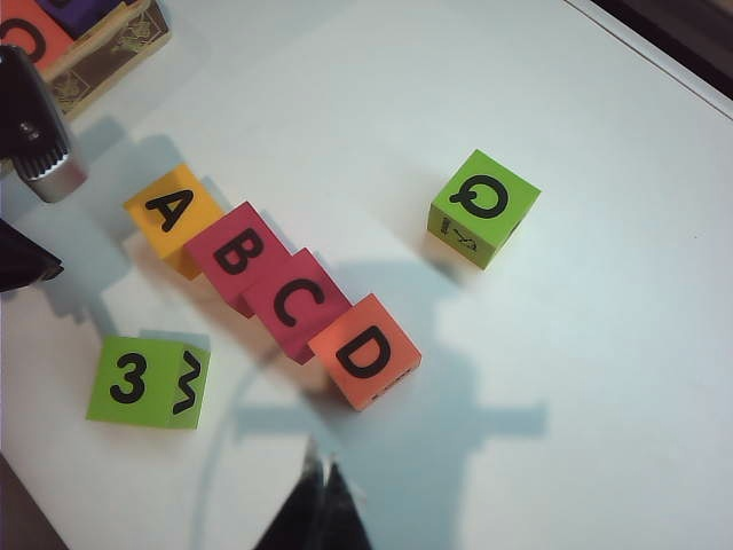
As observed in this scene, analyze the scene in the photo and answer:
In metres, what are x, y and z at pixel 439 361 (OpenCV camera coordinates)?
(0.046, 0.061, 0.361)

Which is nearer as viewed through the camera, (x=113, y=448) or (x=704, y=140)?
(x=113, y=448)

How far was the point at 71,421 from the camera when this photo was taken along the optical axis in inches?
14.17

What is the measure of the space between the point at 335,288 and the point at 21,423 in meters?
0.24

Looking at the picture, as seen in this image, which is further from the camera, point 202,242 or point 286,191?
point 286,191

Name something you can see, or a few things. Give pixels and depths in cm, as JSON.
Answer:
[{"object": "white table", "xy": [596, 379], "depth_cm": 35.2}]

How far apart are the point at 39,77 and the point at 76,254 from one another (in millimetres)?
201

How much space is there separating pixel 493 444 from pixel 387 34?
1.089 feet

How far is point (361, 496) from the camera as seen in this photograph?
1.111 feet

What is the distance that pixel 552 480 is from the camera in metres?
0.34

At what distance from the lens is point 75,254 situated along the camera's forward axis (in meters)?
0.39

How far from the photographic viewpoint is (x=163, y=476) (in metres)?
0.35

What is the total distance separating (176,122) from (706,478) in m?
0.46

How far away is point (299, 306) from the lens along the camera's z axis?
0.32 metres

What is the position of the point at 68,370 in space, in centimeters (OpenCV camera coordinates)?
(-21.5, 6.9, 37.0)

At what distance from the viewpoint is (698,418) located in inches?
13.48

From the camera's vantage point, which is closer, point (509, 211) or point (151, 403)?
point (151, 403)

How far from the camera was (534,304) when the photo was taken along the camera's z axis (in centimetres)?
36.9
